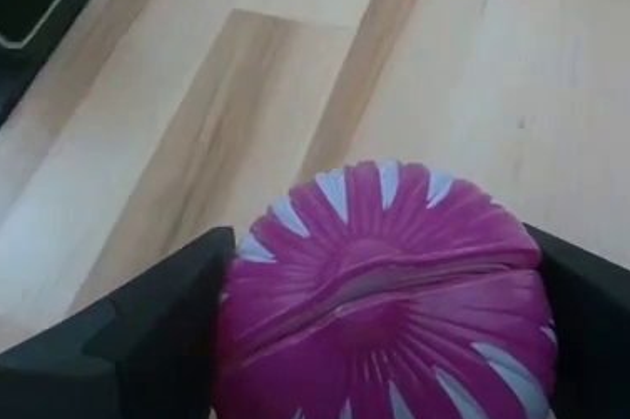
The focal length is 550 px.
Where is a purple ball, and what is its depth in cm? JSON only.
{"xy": [388, 343], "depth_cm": 6.7}
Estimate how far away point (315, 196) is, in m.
0.082
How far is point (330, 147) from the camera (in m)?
0.149
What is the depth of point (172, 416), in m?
0.074
